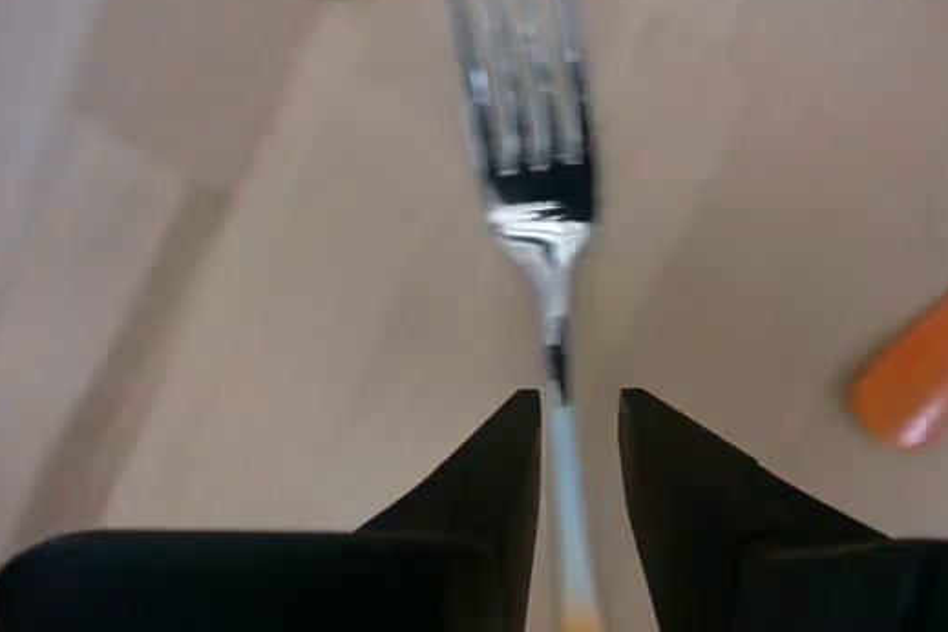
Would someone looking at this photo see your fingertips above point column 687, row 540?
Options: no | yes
yes
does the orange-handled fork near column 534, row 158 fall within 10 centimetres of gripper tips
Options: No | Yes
Yes
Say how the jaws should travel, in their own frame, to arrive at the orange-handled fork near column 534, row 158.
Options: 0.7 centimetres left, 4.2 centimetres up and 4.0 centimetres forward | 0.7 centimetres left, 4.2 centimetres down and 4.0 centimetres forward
0.7 centimetres left, 4.2 centimetres up and 4.0 centimetres forward
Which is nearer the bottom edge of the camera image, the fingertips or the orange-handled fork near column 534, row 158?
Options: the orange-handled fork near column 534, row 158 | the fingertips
the fingertips
